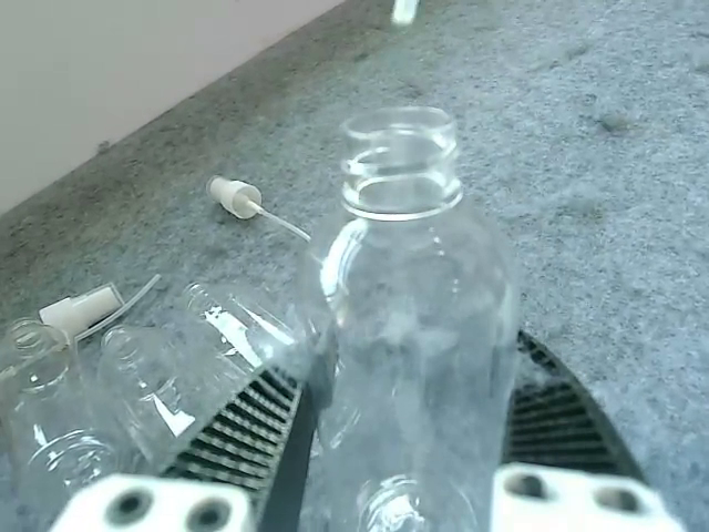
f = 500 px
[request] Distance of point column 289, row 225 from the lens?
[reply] 321 mm
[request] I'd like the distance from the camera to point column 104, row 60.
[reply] 434 mm
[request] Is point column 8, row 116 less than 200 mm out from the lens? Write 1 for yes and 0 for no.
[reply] 0
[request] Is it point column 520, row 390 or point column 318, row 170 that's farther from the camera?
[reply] Point column 318, row 170
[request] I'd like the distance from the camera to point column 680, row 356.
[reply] 205 mm
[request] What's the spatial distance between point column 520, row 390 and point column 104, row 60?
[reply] 461 mm
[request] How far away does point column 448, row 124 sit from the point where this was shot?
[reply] 347 mm
